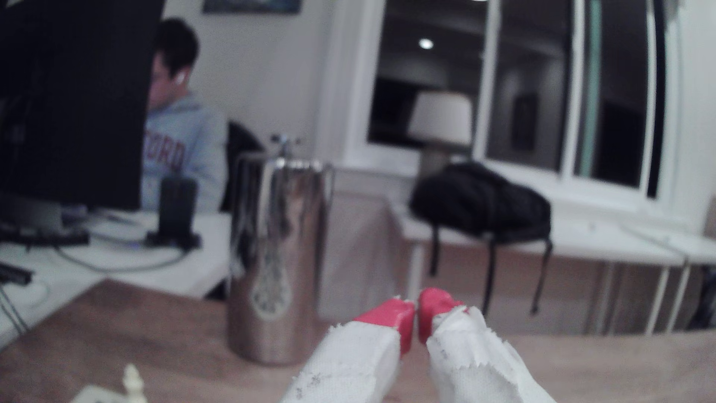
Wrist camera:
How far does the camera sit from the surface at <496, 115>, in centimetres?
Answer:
64.9 cm
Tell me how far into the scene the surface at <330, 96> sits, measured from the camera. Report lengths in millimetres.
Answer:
567 mm
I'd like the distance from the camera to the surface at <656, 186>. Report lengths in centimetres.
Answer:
70.3 cm
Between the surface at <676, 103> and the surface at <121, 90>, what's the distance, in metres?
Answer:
0.888 m
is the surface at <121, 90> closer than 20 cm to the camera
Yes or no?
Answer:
no
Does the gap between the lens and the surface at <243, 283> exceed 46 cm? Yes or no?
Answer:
no
